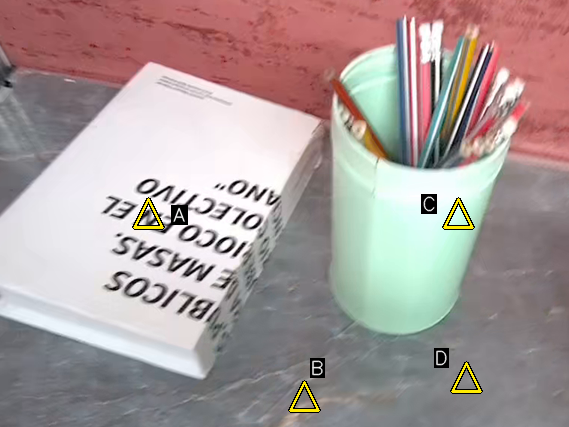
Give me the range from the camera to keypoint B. Maybe 34.6 centimetres.
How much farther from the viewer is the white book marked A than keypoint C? The white book marked A sits 12.3 centimetres further back.
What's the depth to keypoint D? Around 34.2 centimetres.
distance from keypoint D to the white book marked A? roughly 25.1 centimetres
